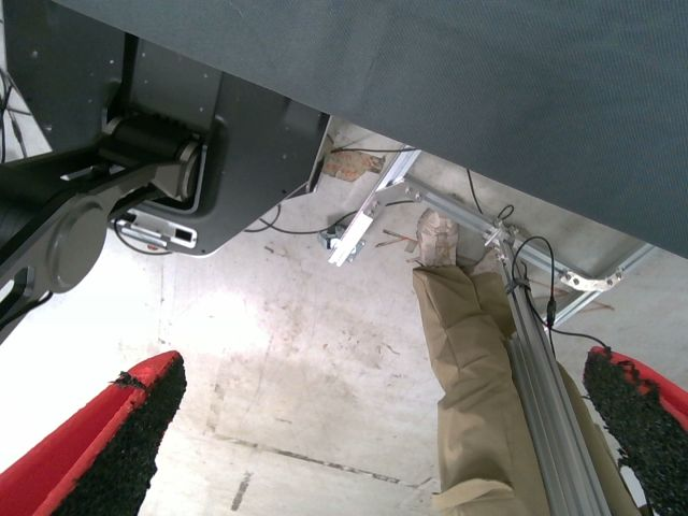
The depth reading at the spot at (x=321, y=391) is 1.88 metres.
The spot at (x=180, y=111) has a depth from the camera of 0.90 metres.
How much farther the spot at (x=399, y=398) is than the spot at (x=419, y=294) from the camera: 0.68 metres.
